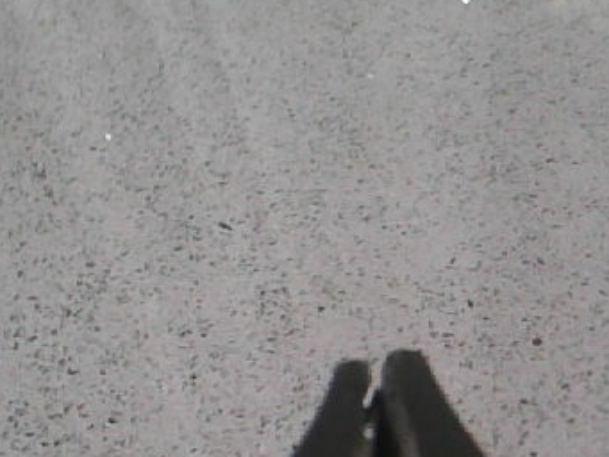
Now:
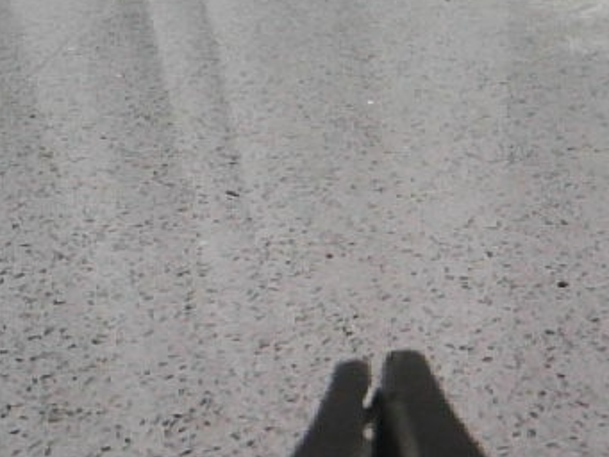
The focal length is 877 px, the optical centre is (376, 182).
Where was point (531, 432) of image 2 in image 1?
out of view
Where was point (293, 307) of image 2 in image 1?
[290, 377]
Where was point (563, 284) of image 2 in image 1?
[536, 344]
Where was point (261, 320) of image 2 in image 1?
[261, 393]
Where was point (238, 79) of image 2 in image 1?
[221, 60]
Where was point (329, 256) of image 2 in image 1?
[320, 310]
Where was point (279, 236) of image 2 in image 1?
[272, 284]
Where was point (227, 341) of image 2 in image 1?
[231, 420]
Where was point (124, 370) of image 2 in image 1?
out of view
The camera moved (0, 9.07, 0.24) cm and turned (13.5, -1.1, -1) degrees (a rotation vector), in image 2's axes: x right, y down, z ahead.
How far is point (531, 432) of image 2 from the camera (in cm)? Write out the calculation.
In image 1: out of view, so can't triangulate
Depth ≈ 21.5 cm
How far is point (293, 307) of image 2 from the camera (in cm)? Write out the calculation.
In image 1: (290, 377)
Lens distortion: small
With the camera's turn undone = (290, 377) rotated by (-13.5, 1.1, 1) degrees = (295, 608)
Disparity in y = 608 − 307 = 301 px
Pixels from centre = 608 − 182 = 426 px
Depth = (focal length × move down − pixels from centre × move ahead) / disparity = (877 × 9.07 − 426 × 0.24) / 301 = (7954.39 − 102.24) / 301 = 7852.15 / 301 = 26.1 cm
